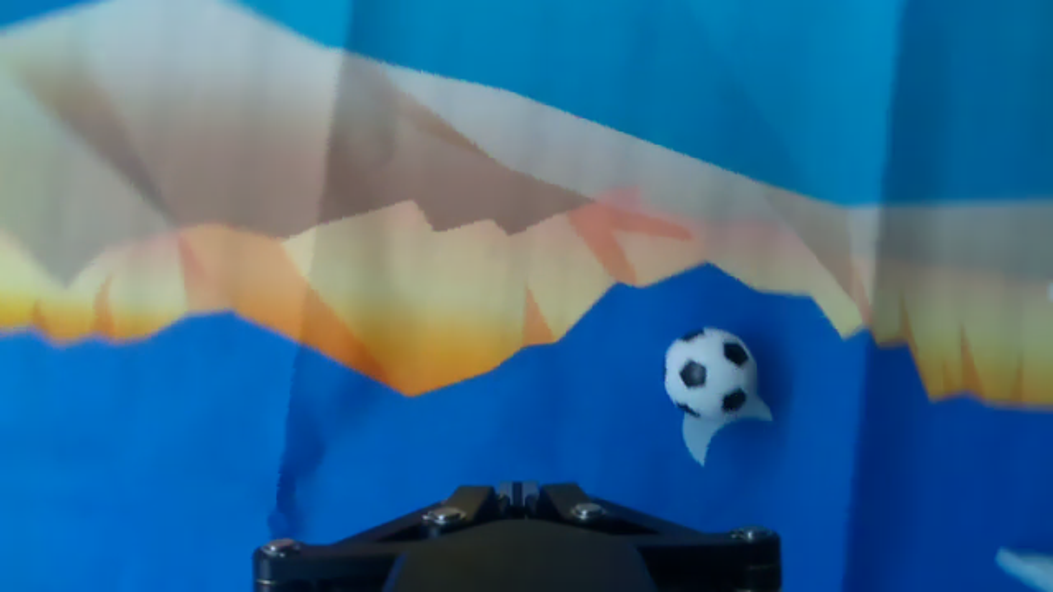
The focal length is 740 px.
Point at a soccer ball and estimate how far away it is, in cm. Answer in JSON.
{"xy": [711, 367], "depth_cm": 27.1}
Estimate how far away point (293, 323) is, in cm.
31.3
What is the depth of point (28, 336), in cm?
32.2
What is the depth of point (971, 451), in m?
0.288
